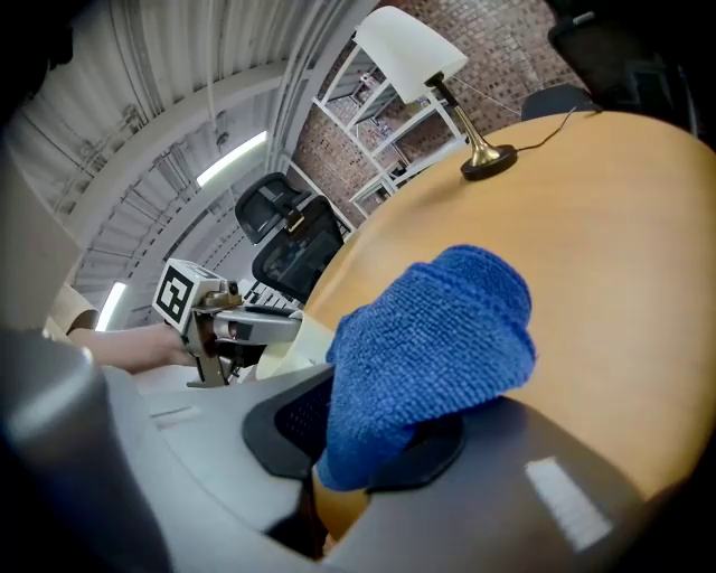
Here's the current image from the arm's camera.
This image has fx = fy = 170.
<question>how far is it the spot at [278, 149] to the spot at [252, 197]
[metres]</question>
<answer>The distance is about 3.39 meters.</answer>
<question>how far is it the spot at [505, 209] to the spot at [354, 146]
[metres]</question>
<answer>The distance is about 2.90 meters.</answer>
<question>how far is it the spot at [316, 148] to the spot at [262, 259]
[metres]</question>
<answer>The distance is about 3.12 meters.</answer>
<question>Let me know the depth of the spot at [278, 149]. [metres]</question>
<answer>Roughly 2.67 meters.</answer>
